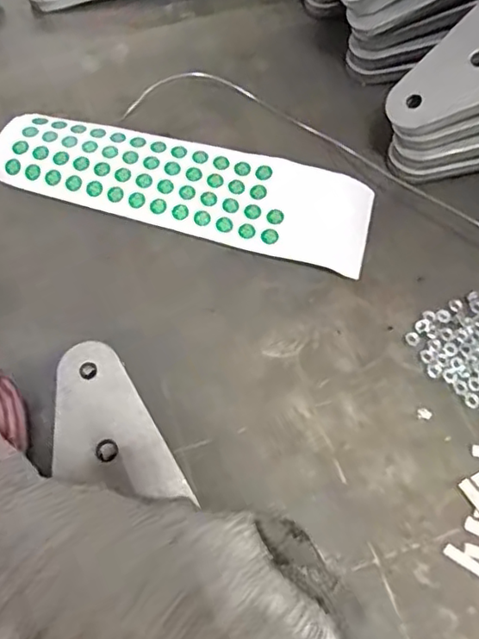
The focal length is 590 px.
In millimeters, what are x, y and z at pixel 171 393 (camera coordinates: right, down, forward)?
(-35, 36, 302)

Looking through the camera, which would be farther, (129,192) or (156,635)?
(129,192)

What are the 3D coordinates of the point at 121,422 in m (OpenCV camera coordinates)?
(-0.052, 0.044, 0.265)

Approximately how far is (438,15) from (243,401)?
24.3 cm

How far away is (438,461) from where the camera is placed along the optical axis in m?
0.294

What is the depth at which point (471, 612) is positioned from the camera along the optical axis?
0.902ft

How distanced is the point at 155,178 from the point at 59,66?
12.1cm

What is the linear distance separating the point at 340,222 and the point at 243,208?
55 millimetres

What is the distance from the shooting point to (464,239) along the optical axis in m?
0.336

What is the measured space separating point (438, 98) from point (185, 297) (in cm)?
16.7

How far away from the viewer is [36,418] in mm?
284

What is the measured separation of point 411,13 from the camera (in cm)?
32.8

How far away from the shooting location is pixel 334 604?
0.629 feet

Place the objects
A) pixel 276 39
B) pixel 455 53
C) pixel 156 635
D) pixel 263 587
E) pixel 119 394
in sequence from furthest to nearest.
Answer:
pixel 276 39
pixel 455 53
pixel 119 394
pixel 263 587
pixel 156 635

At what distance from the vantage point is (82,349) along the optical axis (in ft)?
0.897

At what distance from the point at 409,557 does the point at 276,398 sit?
0.277ft

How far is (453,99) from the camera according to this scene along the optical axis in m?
0.302

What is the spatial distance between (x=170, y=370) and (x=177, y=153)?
0.421 ft

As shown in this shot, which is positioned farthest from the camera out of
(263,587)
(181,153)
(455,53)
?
(181,153)

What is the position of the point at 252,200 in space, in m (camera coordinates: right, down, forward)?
(0.007, -0.069, 0.334)

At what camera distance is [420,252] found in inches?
13.13

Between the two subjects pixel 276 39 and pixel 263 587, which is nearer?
pixel 263 587

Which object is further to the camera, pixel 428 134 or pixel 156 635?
pixel 428 134
